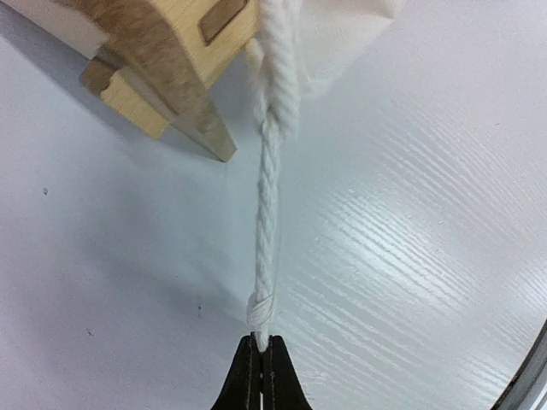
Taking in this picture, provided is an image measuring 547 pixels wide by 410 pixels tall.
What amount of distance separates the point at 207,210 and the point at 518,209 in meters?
0.19

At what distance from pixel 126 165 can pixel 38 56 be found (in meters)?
0.13

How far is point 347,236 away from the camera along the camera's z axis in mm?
139

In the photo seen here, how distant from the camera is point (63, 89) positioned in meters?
0.15

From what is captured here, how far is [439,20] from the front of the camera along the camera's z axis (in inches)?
5.78

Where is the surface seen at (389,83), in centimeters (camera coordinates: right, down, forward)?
(6.9, -6.5, 14.4)

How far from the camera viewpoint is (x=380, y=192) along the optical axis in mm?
140

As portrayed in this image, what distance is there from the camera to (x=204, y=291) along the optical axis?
138 mm

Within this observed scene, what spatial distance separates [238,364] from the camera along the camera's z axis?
7.4 centimetres

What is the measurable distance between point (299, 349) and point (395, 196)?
93mm

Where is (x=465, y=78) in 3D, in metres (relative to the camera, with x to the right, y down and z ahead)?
(0.127, -0.077, 0.144)

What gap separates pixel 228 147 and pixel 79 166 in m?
0.09

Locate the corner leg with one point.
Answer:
(201, 128)

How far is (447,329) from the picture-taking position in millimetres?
134

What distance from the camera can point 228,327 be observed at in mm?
137

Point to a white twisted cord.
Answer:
[267, 214]
